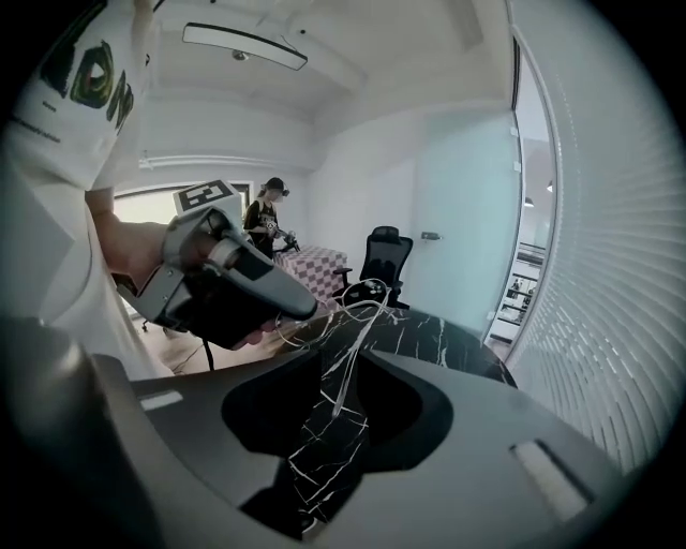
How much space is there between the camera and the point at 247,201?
97.52 inches

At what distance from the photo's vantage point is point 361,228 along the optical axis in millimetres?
2275

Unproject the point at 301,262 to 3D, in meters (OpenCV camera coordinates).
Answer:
(-0.391, -0.081, 1.500)

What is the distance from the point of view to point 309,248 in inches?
84.33

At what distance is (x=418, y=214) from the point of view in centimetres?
168.8

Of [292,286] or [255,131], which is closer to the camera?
[292,286]

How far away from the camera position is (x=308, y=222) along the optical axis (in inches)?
122.50

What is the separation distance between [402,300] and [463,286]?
770 mm

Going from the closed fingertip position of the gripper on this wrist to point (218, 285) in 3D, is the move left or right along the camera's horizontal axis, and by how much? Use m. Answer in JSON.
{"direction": "left", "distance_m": 0.095}

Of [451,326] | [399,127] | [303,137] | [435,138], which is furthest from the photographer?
[303,137]

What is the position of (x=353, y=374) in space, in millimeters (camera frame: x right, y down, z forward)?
(29, 299, 417)

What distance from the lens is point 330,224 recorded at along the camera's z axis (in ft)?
8.84

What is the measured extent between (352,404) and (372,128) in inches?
108.18

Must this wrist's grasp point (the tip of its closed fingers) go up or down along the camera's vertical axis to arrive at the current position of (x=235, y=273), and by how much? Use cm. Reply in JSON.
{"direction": "up", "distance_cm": 5.0}

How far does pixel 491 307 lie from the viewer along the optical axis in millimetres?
1307

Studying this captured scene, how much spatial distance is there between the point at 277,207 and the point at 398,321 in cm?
287.2

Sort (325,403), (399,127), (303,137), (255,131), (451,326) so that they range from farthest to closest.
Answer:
(303,137) → (255,131) → (399,127) → (451,326) → (325,403)

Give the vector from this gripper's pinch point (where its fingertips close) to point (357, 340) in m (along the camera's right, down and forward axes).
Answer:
(0.060, 0.203, 0.458)

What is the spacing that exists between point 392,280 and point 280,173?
106.02 inches

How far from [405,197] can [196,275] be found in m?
2.04

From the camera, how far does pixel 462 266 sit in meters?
1.46

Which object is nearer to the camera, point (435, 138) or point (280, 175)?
point (435, 138)

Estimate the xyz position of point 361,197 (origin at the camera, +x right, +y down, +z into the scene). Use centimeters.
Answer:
(26.6, -103.4, 216.9)

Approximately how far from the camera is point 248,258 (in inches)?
4.82

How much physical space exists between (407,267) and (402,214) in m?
0.64

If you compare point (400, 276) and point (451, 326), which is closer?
point (451, 326)

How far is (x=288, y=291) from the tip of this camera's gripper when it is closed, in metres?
0.06
